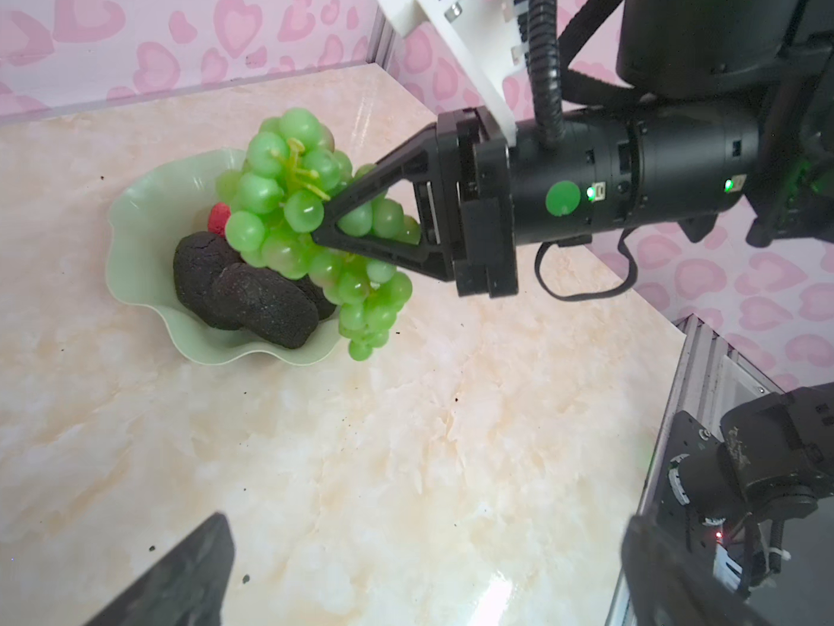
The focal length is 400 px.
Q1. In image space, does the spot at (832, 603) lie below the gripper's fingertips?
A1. Yes.

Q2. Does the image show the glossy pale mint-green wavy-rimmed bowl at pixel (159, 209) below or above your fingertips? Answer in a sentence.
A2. In the image, the glossy pale mint-green wavy-rimmed bowl at pixel (159, 209) is above the fingertips.

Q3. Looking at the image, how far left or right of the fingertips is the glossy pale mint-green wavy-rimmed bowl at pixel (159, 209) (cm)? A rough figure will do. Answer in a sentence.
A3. With respect to the gripper tips, the lateral displacement of the glossy pale mint-green wavy-rimmed bowl at pixel (159, 209) is 23cm to the left.

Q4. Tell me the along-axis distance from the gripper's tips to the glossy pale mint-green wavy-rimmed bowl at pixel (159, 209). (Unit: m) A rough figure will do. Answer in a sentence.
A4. Moving straight along its axis, the tool tip reaches the level of the glossy pale mint-green wavy-rimmed bowl at pixel (159, 209) after 0.29m.

